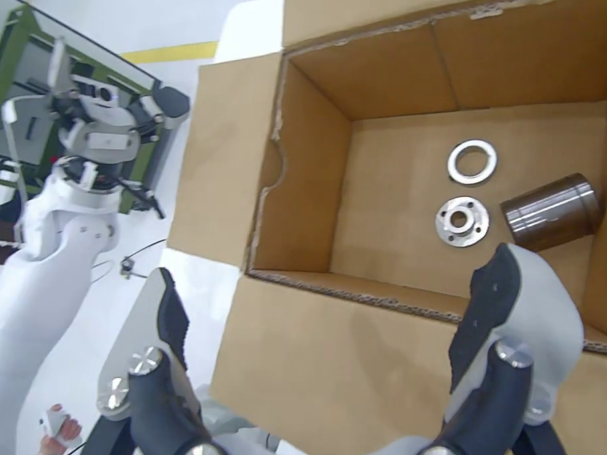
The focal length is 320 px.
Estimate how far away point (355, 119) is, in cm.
43.9
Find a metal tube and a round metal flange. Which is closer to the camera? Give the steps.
Metal tube: pixel (561, 212), depth ≈ 26.9 cm
Round metal flange: pixel (461, 219), depth ≈ 35.9 cm
Comparison: 26.9 < 35.9
Closer: metal tube
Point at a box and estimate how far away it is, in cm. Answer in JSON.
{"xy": [540, 39], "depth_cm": 23.4}
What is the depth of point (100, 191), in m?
0.371
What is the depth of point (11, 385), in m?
0.359
